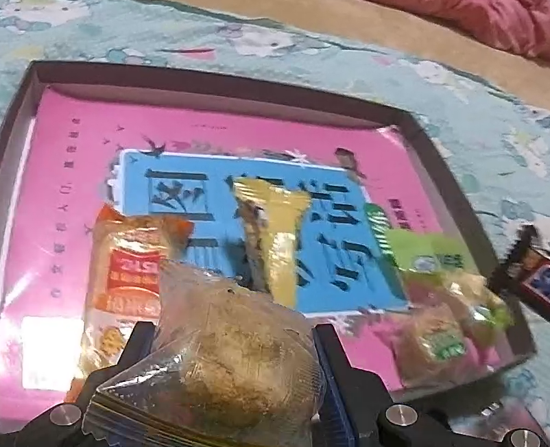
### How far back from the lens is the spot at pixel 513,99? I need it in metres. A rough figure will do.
0.57 m

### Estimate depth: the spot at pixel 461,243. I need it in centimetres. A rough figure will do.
29 cm

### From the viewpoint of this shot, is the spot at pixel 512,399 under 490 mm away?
yes

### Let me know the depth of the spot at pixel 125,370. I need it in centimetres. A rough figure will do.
8 cm

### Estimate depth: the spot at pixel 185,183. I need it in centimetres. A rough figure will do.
25 cm

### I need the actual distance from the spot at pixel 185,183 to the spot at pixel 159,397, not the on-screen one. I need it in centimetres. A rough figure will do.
19 cm

